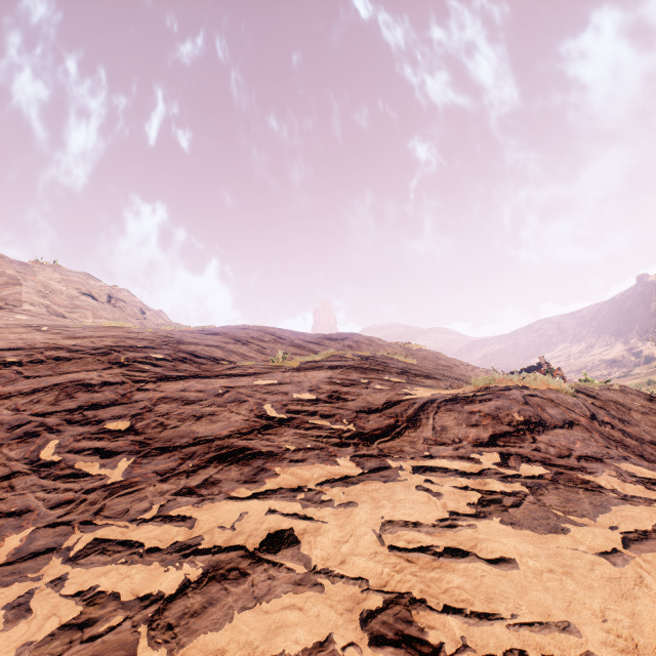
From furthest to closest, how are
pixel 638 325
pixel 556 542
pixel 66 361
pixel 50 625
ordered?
pixel 638 325, pixel 66 361, pixel 556 542, pixel 50 625

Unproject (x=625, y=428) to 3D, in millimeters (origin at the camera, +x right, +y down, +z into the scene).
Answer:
(4688, 1590, 5164)

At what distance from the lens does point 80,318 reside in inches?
930

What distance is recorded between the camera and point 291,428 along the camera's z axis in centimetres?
486

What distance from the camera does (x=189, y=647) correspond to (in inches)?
64.7

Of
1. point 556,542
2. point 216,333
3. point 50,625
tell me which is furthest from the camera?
point 216,333

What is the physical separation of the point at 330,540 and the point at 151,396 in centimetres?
494

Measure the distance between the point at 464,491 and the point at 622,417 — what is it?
19.7 ft

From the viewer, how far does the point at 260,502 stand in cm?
300

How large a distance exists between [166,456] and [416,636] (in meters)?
3.58

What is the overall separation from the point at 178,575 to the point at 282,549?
26.8 inches

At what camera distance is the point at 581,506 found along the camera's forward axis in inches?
109

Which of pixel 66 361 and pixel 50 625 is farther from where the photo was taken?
pixel 66 361

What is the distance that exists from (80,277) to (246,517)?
113 feet

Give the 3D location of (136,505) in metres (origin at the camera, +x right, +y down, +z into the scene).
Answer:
(-1.82, 1.70, 3.13)

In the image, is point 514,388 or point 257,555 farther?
point 514,388

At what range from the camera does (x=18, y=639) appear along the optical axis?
180cm

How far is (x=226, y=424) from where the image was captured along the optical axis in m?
5.04

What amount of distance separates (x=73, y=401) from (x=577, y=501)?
7391 mm

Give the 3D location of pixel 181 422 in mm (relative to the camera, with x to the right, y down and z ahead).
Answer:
(-2291, 1487, 5145)

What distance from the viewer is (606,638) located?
151 centimetres

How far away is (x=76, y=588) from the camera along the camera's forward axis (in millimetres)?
2125

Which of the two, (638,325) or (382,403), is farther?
(638,325)
